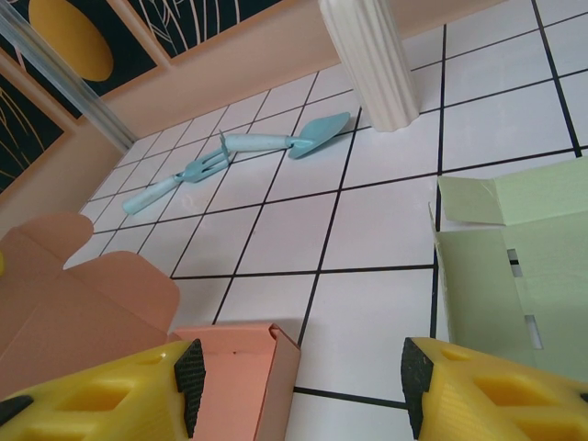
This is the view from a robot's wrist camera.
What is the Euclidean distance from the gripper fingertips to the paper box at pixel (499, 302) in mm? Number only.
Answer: 182
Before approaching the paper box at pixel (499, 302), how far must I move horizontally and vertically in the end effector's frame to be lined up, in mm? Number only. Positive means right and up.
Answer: (125, -71)
